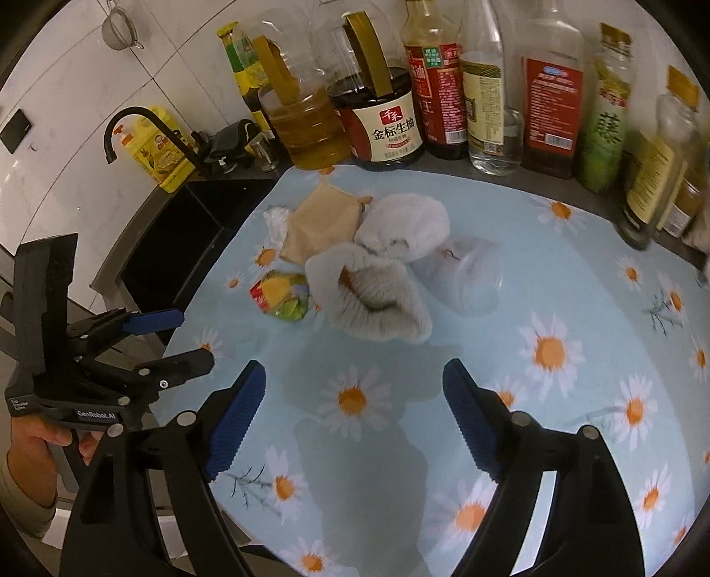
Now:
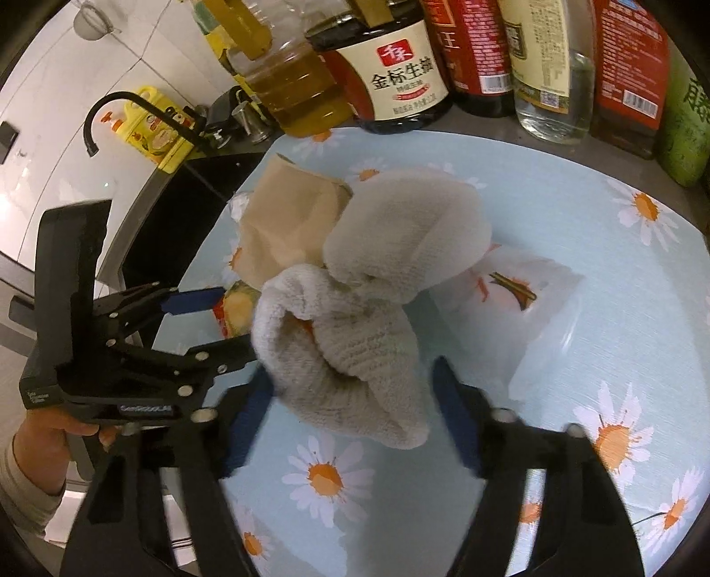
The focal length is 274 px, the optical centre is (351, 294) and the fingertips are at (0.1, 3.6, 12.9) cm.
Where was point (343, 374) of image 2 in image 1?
[378, 301]
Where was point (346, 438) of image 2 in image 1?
[367, 362]
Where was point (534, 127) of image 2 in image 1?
[481, 165]
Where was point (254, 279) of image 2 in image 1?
[300, 260]
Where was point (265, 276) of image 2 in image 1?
[308, 257]
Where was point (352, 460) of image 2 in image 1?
[372, 380]
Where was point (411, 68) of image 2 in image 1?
[400, 126]
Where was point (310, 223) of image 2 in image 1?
[338, 224]
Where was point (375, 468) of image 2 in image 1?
[391, 382]
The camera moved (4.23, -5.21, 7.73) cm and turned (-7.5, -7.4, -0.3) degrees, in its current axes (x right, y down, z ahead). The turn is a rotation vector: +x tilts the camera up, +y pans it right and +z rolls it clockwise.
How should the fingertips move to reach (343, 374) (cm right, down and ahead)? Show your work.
Same point in image 1: (378, 301)
Lens distortion: small
Corrected for the turn = (378, 301) rotated by (7.5, 7.4, 0.3) degrees = (415, 265)
Parallax in y = 265 - 374 = -109 px
Pixels from centre = 265 - 294 = -29 px
Depth = (focal length * move down - pixels from centre * move ahead) / parallax = (274 * (-5.21) - (-29) * 7.73) / (-109) = (-1427.54 - (-224.17)) / (-109) = -1203.37 / (-109) = 11.0 cm
Right of the camera = (x - centre x) * depth / focal length = (343 - 351) * 11.0 / 274 = -0.3 cm
Down from the camera = (y - centre y) * depth / focal length = (374 - 294) * 11.0 / 274 = 3.2 cm
From the fingertips = (right, down, depth) - fingertips = (-0.3, 3.2, 11.0) - (0.1, 3.6, 12.9) = (-0.4, -0.4, -1.9) cm
Between the fingers? yes
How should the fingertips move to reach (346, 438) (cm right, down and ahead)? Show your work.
Same point in image 1: (367, 362)
Lens distortion: too large to triangulate
Depth by eye ≈ 13.8 cm
Right of the camera ≈ -0.3 cm
Down from the camera ≈ 8.1 cm
From the fingertips = (right, down, depth) - fingertips = (-0.3, 8.1, 13.8) - (0.1, 3.6, 12.9) = (-0.4, 4.5, 0.9) cm
Between the fingers? no
